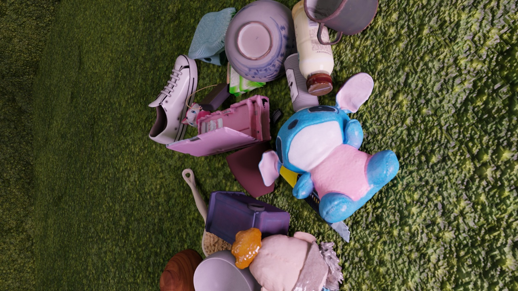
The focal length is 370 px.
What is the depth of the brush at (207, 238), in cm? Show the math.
Edge pixels: (182, 170), (224, 250)
True span parallel to the image plane ≈ 20.2 cm
Apparent span = sqrt((224 - 182)^2 + (250 - 170)^2) = 90 px
Distance = focal length * true span / apparent span = 370 * 20.2 / 90 = 83.0 cm
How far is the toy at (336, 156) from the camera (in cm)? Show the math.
Edge pixels: (263, 183), (373, 82)
True span parallel to the image plane ≈ 21.9 cm
Apparent span = sqrt((373 - 263)^2 + (183 - 82)^2) = 149 px
Distance = focal length * true span / apparent span = 370 * 21.9 / 149 = 54.4 cm
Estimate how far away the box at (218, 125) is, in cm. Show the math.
Edge pixels: (166, 146), (269, 117)
True span parallel to the image plane ≈ 21.7 cm
Apparent span = sqrt((269 - 166)^2 + (146 - 117)^2) = 107 px
Distance = focal length * true span / apparent span = 370 * 21.7 / 107 = 75.0 cm
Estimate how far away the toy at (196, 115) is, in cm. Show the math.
Edge pixels: (197, 103), (183, 124)
True span parallel to the image plane ≈ 6.1 cm
Apparent span = sqrt((197 - 183)^2 + (124 - 103)^2) = 25 px
Distance = focal length * true span / apparent span = 370 * 6.1 / 25 = 90.3 cm
